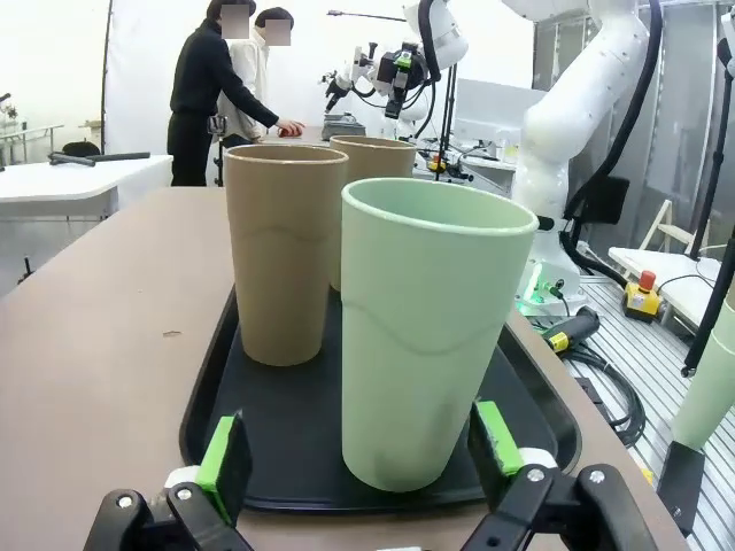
The depth of pixel (x=659, y=386) minus the depth of pixel (x=441, y=313) comes out to 39.8 centimeters.
Pixel (x=456, y=167) appears at a camera distance of 233.0 centimeters.
From the camera's viewpoint, the closer of pixel (x=394, y=220) and pixel (x=61, y=115) is pixel (x=394, y=220).
